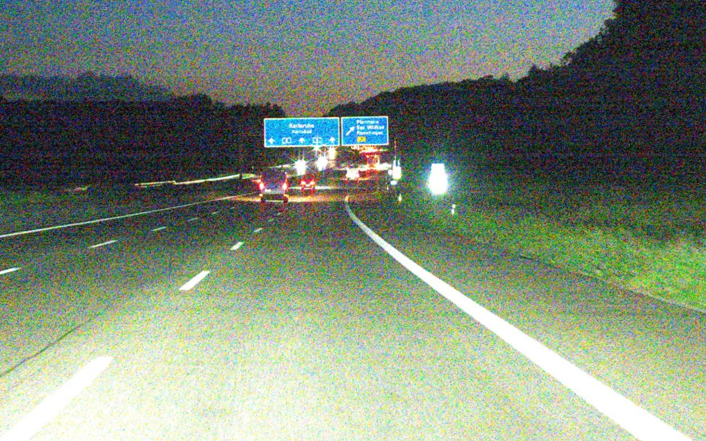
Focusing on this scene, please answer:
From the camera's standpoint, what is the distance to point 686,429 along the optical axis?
41.2 ft

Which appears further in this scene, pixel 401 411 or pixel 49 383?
pixel 49 383

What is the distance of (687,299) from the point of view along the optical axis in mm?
26845

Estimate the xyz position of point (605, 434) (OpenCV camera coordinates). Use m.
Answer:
(1.64, 1.38, 12.24)

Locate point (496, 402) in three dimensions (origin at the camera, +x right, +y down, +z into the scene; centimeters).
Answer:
(107, 135, 1407)

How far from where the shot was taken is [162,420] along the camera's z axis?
12.6 metres

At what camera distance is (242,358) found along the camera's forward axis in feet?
56.6

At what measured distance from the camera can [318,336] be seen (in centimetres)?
1983

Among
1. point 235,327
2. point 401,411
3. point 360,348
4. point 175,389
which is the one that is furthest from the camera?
point 235,327

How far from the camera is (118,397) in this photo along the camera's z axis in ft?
45.5

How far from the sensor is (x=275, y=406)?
13.6 metres

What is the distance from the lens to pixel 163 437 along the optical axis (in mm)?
11667

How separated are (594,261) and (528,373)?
2250cm

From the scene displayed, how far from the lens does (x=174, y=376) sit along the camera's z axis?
15680mm

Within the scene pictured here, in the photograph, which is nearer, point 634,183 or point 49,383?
point 49,383

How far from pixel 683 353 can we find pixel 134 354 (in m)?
5.44

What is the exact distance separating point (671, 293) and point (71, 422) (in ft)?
56.7

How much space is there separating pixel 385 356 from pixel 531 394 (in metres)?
3.36

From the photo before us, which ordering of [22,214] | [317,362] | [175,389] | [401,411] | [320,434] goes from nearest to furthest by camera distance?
[320,434]
[401,411]
[175,389]
[317,362]
[22,214]

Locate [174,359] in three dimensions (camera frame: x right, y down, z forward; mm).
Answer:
(-1618, 1252, 16988)

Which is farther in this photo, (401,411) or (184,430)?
(401,411)

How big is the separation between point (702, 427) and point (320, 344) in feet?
22.2

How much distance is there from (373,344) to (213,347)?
1673mm
